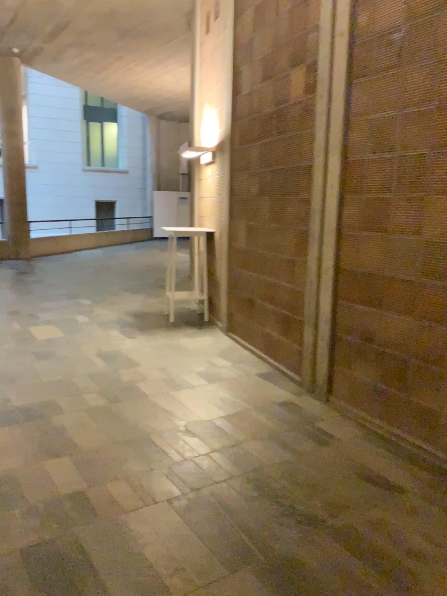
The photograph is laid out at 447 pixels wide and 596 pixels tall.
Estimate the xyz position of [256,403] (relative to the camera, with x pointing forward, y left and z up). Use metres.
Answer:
(3.81, -0.24, -0.82)

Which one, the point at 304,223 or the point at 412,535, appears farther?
the point at 304,223

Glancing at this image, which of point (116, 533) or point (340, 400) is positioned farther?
point (340, 400)

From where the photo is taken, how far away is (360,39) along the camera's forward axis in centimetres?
328

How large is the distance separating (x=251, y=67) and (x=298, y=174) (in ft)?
4.64

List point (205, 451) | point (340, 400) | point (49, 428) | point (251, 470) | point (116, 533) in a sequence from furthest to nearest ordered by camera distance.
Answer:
point (340, 400), point (49, 428), point (205, 451), point (251, 470), point (116, 533)

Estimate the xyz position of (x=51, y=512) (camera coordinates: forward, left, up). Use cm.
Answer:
(240, 84, -104)

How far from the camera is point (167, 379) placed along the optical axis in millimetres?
4219

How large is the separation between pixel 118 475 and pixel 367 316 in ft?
6.26

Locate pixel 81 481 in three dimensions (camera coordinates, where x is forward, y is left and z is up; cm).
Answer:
(266, 76, -99)

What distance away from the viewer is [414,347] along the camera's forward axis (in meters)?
3.08

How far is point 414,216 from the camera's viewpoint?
9.85 feet

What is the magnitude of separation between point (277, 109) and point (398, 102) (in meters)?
1.51

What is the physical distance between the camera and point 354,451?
308 cm

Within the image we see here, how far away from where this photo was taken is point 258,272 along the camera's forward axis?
4.83 m

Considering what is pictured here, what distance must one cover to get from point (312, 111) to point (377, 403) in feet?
7.22

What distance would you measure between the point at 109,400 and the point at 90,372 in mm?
651

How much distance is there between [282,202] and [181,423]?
208 centimetres

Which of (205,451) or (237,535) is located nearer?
(237,535)

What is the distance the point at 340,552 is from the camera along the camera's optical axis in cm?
217

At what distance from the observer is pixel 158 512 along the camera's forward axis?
242 cm

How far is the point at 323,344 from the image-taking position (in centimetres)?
385

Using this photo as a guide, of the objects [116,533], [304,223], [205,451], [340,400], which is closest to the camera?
[116,533]
